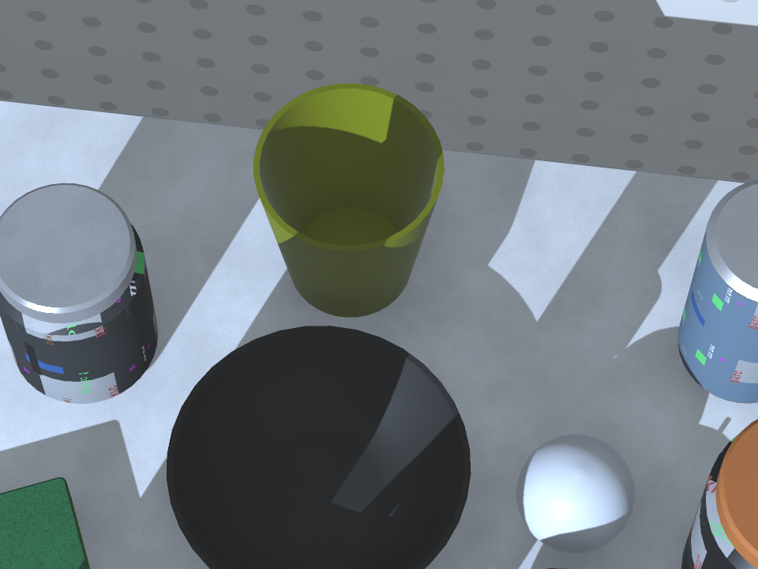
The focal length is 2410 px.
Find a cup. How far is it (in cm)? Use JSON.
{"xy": [349, 193], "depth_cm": 123.6}
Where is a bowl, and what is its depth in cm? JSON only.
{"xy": [318, 456], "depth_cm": 118.7}
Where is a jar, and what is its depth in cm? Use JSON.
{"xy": [75, 294], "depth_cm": 111.0}
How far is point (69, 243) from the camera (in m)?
1.121
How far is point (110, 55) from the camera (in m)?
1.519
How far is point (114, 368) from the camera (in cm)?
117.2
